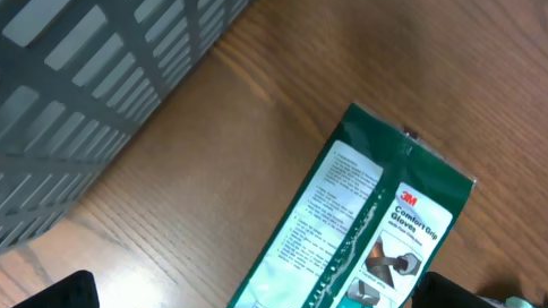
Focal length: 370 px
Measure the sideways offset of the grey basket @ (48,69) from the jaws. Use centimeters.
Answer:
Left: 6.8 centimeters.
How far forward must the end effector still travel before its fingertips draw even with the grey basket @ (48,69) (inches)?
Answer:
About 2.1 inches.
